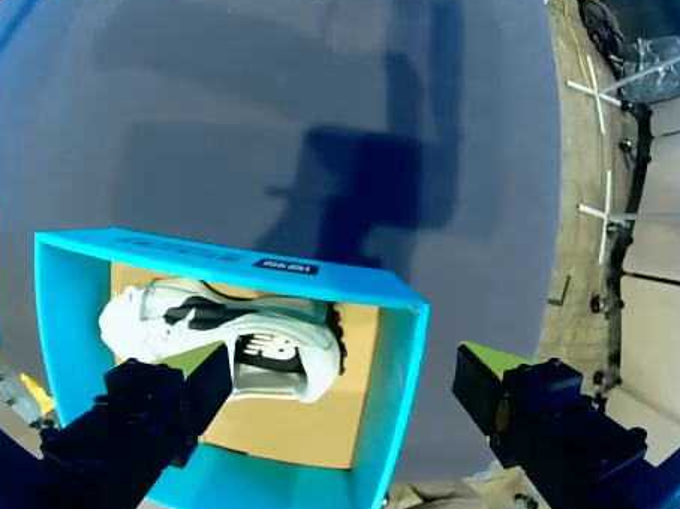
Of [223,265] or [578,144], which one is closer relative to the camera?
[223,265]

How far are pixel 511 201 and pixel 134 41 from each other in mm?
587

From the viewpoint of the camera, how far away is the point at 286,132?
0.341 metres

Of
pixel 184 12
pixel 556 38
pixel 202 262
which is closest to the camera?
pixel 202 262

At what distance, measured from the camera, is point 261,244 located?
1.155 ft

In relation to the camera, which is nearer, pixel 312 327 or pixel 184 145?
pixel 312 327

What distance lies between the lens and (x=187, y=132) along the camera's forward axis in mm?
337

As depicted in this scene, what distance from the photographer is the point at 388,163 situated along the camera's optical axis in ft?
1.141

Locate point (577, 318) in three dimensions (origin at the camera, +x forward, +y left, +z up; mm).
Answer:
(1197, -1139, -337)

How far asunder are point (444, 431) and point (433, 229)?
288mm

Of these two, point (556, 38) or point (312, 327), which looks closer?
point (312, 327)

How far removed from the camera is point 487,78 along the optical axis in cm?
34.0

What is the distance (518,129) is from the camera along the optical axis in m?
0.348

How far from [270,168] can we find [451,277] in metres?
0.248

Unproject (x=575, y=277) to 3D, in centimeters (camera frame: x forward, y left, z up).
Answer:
(117.5, -109.2, -13.4)

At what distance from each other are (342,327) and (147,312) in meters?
0.217

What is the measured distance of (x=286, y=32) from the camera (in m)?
0.327

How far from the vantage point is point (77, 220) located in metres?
0.342

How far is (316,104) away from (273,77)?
0.066 m

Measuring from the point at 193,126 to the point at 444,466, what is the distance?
596 millimetres

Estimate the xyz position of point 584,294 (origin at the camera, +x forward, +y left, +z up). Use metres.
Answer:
(1.186, -1.173, -0.221)

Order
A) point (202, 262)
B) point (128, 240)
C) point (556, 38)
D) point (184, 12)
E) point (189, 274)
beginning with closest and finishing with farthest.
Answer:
1. point (189, 274)
2. point (202, 262)
3. point (128, 240)
4. point (184, 12)
5. point (556, 38)

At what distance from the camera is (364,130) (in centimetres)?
34.3
